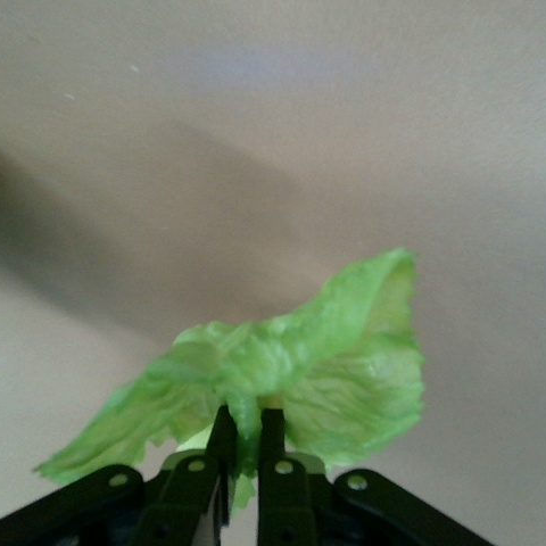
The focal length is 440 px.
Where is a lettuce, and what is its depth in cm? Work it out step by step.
Position in the image: (339, 361)
Edges: (56, 481), (413, 339)
Size in pixels = √((413 - 56)² + (481 - 339)²) = 384 px
True size ≈ 11.4 cm
Depth = focal length · true size / size in pixels = 440 · 11.4 / 384 = 13.1 cm
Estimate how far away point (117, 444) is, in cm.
13.5
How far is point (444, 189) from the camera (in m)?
0.154
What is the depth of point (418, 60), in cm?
13.9
